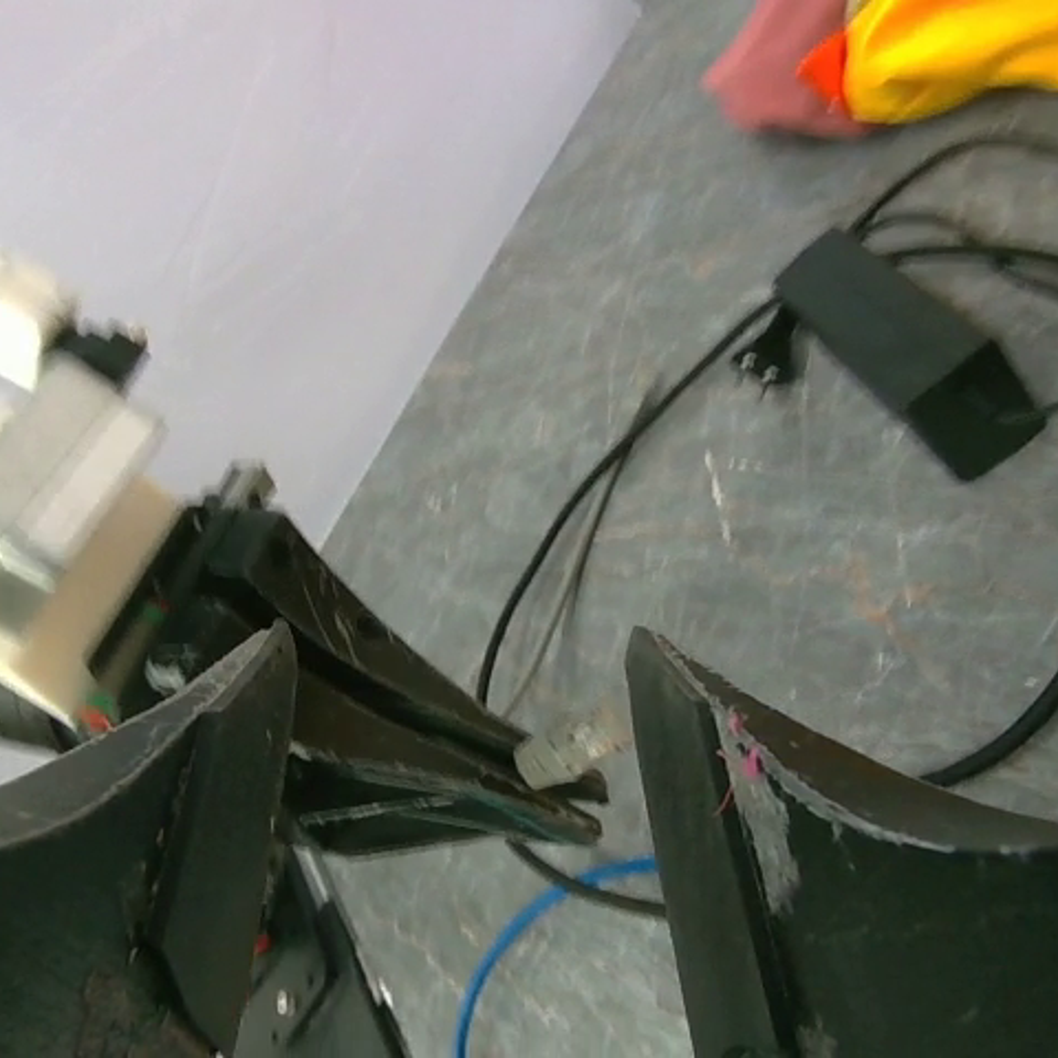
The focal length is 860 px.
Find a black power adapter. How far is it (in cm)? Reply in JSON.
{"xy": [926, 362], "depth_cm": 29.7}
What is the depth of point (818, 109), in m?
0.43
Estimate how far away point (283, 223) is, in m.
0.72
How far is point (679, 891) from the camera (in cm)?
11.4
